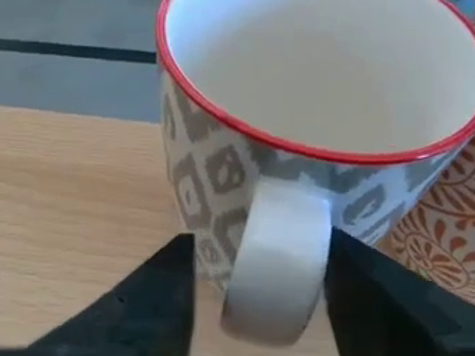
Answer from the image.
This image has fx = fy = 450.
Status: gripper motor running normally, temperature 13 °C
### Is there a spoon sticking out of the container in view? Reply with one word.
No

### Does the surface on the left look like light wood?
Yes, it looks like pale wood.

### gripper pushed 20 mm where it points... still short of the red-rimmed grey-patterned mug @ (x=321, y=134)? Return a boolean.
True

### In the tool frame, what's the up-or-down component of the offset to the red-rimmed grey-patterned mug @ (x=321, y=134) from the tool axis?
I'd say 18 mm up.

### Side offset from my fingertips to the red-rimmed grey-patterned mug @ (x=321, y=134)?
Roughly 23 mm to the right.

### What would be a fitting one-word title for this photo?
Mug

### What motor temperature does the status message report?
It reports 13 °C.

